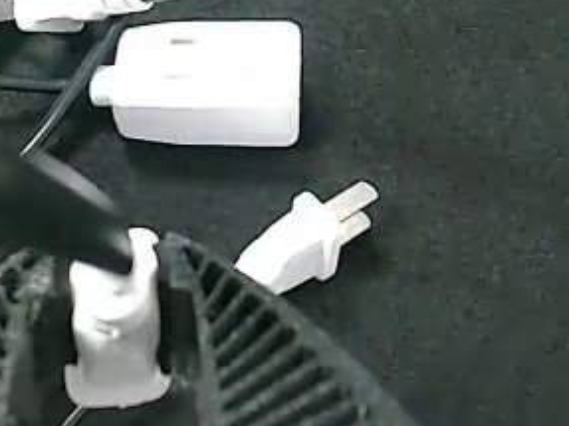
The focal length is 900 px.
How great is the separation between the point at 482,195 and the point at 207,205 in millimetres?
69

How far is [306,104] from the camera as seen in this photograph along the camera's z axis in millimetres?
246

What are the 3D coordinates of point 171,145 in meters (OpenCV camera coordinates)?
(-0.030, -0.018, 0.239)

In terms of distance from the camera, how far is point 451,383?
213 mm

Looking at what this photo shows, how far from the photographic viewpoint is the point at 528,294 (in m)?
0.223

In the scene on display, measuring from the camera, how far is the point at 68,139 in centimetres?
23.8

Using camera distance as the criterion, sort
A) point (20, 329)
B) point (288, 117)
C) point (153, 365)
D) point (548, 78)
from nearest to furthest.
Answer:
1. point (20, 329)
2. point (153, 365)
3. point (288, 117)
4. point (548, 78)

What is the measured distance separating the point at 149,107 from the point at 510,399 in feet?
0.354

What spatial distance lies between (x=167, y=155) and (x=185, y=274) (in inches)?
4.65

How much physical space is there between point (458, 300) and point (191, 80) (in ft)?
0.274

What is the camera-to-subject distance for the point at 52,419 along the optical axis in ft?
0.667

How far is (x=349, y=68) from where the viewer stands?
252 mm

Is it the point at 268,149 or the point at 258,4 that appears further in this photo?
the point at 258,4

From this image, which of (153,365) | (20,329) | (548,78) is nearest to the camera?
(20,329)

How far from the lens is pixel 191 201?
0.759 feet

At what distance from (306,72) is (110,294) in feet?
0.477

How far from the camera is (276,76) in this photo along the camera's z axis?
0.224m

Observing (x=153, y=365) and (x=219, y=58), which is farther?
(x=219, y=58)

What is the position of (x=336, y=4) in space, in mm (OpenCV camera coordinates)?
(15, -61, 262)

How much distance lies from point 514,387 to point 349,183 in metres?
0.062

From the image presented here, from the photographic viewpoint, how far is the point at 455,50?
10.06 inches

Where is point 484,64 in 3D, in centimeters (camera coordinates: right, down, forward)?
(5.5, -4.1, 25.3)

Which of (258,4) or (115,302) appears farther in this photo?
(258,4)
